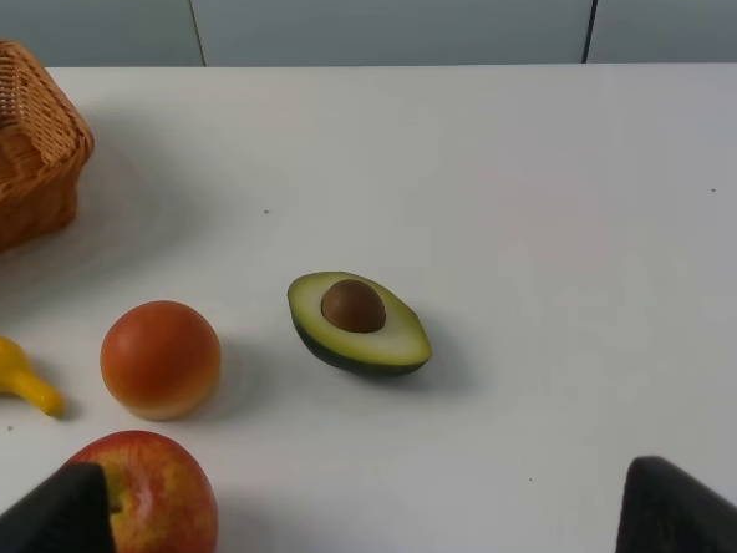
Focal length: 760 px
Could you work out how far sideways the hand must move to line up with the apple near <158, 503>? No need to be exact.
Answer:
7 centimeters to the left
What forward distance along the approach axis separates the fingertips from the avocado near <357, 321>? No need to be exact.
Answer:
28 centimeters
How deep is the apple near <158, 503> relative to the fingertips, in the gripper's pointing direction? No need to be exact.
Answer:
17 centimeters
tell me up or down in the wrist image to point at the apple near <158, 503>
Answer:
down
